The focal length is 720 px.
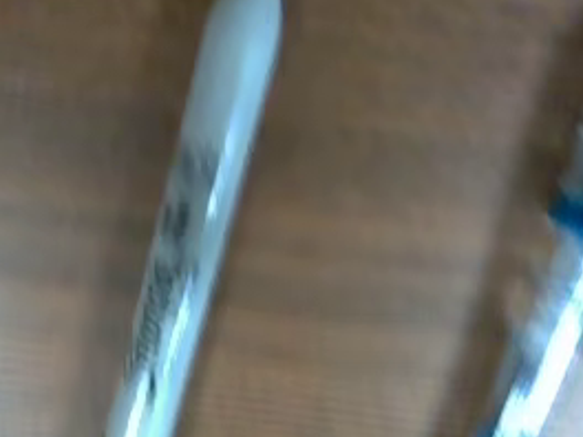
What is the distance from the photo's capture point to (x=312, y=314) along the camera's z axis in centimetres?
13.0

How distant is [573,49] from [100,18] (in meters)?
0.071

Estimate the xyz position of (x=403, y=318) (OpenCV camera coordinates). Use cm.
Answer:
(1.9, 1.8, 13.1)

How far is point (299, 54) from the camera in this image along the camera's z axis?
0.114 meters

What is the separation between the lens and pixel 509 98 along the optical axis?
4.63 inches

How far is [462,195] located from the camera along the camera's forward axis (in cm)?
12.3

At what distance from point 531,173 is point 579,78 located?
16 mm

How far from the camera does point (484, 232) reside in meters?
0.126

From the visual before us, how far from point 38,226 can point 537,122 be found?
8.4 cm

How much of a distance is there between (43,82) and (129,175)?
0.066 ft

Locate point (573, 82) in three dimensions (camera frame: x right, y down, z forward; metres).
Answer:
(0.042, -0.020, 0.117)

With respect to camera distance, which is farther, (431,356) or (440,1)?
(431,356)

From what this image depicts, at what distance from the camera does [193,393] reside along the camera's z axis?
0.443ft

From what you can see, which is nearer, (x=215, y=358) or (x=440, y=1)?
(x=440, y=1)

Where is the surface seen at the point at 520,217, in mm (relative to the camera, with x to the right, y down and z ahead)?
(37, 0, 125)

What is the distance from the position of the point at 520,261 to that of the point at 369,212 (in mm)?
27

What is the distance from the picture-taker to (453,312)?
0.131 metres

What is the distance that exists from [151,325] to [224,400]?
0.025 metres

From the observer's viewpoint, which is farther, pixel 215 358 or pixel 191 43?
pixel 215 358

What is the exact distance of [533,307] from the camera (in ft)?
0.431

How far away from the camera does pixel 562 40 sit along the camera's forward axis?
0.377 feet
